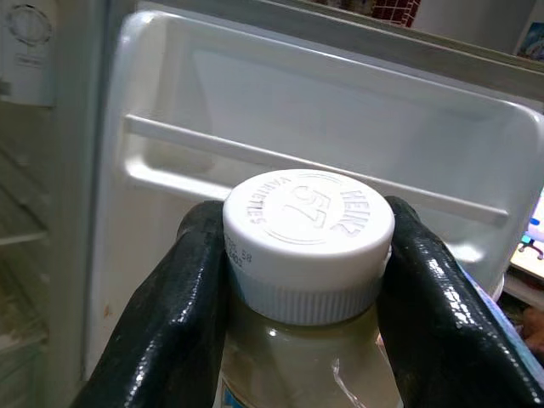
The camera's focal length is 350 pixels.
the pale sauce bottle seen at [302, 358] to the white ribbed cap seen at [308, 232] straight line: 27mm
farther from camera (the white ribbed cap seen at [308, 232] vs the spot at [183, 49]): the spot at [183, 49]
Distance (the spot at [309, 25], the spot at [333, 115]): 90mm
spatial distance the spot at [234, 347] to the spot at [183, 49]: 273mm
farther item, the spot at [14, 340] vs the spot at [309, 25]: the spot at [14, 340]
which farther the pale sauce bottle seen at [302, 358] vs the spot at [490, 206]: the spot at [490, 206]
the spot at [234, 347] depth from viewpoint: 77mm
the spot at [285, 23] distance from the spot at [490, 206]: 239mm
